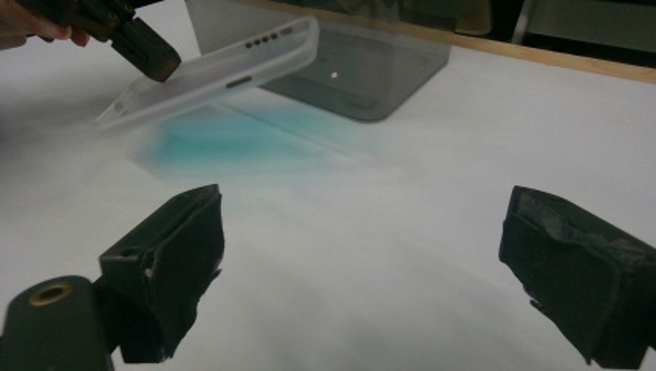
Who's closer to the camera, the spot at pixel (457, 118) or the spot at pixel (124, 54)? Use a full sentence.
From the camera's viewpoint, the closer of the spot at pixel (457, 118) and the spot at pixel (124, 54) is the spot at pixel (124, 54).
please estimate depth for the spot at pixel (636, 125)
[cm] Use a full sentence.
The camera's distance to the spot at pixel (636, 125) comes out to 25.8 cm.
How far does the spot at pixel (378, 82) lie from the point of view of this shot? [cm] Use a full sentence.
The distance from the camera to the spot at pixel (378, 82) is 25.2 cm.
